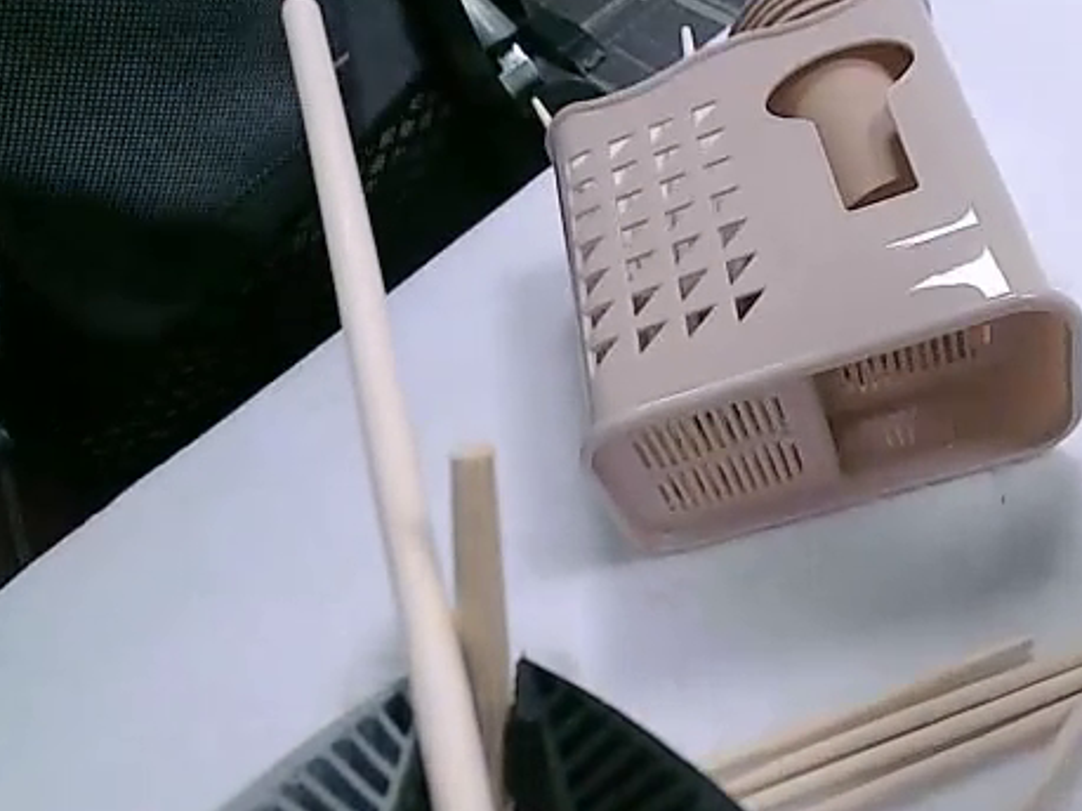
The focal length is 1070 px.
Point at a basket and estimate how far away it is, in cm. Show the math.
Location: (797, 331)
Edges: (584, 371), (995, 168)
Span in the image = sqrt((995 - 584)^2 + (371 - 168)^2) = 458 px
Physical span: about 12.3 cm
Distance from the camera = focal length * physical span / span in the image = 1070 * 12.3 / 458 = 28.7 cm
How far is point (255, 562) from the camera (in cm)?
42.5
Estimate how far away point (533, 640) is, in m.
0.345
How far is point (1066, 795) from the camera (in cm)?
26.0
